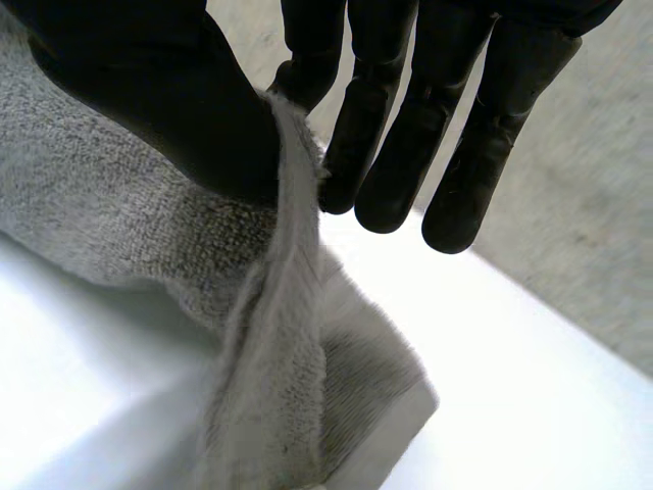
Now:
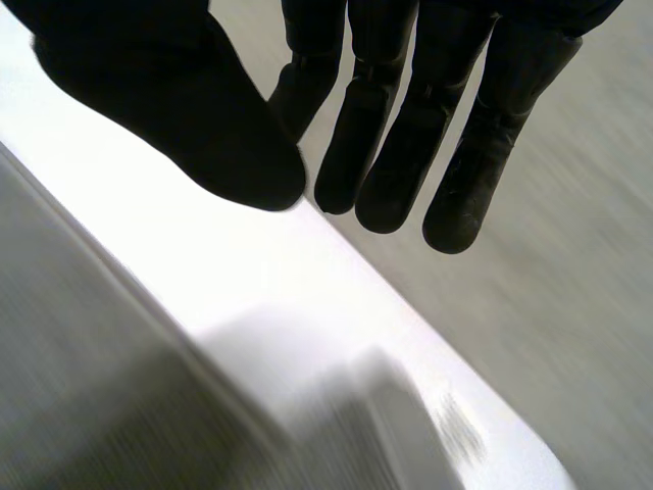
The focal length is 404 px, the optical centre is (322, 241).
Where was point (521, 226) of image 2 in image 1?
[607, 179]
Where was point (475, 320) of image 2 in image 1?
[570, 278]
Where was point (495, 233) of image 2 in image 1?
[579, 190]
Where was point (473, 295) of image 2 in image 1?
[565, 254]
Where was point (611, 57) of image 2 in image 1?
out of view
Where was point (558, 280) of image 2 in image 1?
out of view
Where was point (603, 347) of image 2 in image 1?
out of view
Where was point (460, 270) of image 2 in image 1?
[547, 231]
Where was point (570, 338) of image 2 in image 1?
out of view
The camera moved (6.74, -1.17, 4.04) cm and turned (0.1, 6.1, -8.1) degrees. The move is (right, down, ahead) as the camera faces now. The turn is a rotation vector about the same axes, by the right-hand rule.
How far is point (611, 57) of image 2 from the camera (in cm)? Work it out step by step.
In image 1: out of view, so can't triangulate
Depth by eye ≈ 47.2 cm
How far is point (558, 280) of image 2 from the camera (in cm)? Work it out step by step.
In image 1: out of view, so can't triangulate
Depth by eye ≈ 53.0 cm
